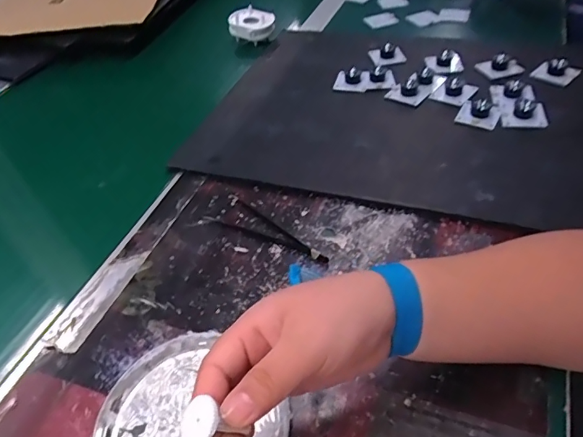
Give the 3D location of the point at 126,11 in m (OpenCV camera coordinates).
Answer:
(-0.313, -0.392, 0.887)

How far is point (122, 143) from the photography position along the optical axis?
894 millimetres

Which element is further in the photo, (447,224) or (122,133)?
(122,133)

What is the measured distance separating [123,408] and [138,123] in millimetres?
640

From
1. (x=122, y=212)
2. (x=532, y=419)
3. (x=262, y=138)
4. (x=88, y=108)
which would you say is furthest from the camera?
(x=122, y=212)

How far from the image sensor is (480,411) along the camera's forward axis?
30.8 centimetres

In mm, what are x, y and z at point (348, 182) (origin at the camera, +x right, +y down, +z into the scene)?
(57, -36, 470)

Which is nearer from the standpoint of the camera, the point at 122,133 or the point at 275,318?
the point at 275,318

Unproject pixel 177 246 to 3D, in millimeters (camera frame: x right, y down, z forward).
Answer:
(-108, 26, 444)

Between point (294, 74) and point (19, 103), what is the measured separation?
1.639ft

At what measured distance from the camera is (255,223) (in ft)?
1.479

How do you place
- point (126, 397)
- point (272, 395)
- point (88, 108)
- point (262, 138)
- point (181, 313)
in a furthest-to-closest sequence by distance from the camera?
point (88, 108)
point (262, 138)
point (181, 313)
point (126, 397)
point (272, 395)

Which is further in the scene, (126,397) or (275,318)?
(126,397)

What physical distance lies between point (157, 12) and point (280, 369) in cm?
74.7

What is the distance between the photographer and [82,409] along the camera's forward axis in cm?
33.8

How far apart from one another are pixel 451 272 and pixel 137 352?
9.57 inches

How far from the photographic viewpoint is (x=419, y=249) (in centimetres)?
40.7

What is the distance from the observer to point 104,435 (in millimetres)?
320

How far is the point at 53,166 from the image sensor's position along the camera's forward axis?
88.6cm

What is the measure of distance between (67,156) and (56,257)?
20.2cm

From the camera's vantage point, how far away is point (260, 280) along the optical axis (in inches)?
15.90

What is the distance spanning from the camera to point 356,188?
1.518 feet
